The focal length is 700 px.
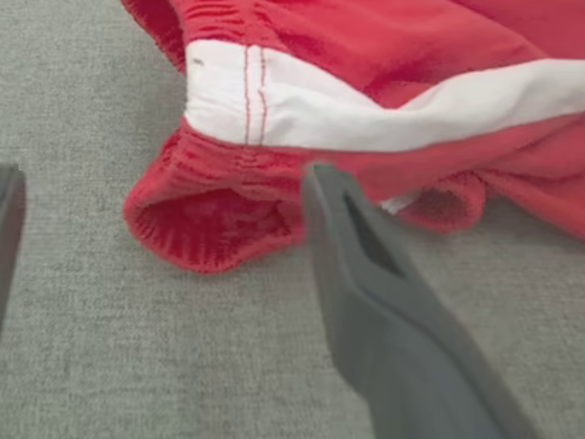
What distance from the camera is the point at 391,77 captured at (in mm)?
183

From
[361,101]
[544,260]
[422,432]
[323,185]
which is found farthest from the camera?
[544,260]

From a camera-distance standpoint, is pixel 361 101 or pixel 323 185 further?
pixel 361 101

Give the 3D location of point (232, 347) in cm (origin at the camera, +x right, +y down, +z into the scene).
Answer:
(-1.7, 3.4, 18.7)

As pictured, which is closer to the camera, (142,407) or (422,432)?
(422,432)

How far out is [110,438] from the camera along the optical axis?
0.17 m

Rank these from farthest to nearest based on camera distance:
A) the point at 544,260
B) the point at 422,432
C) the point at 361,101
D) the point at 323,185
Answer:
the point at 544,260, the point at 361,101, the point at 323,185, the point at 422,432

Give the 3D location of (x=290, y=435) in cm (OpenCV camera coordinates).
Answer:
(-0.1, 5.3, 17.6)

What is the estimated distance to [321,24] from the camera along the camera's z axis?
0.576 feet

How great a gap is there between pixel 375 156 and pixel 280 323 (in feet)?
0.19

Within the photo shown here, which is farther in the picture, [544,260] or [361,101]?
[544,260]

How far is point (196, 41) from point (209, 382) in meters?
0.09

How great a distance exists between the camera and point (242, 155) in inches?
5.94

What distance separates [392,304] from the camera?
85 millimetres

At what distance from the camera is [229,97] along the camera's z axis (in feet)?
0.49

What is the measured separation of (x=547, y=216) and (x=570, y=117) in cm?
3.1

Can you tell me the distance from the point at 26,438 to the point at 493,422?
0.411 feet

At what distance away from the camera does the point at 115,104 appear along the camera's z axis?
24.4 centimetres

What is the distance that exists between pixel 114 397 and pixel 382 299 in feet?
0.35

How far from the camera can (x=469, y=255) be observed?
0.22m

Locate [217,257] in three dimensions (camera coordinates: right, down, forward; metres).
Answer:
(-0.021, 0.011, 0.192)

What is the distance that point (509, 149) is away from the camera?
7.65 inches

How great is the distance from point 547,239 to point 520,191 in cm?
3.0
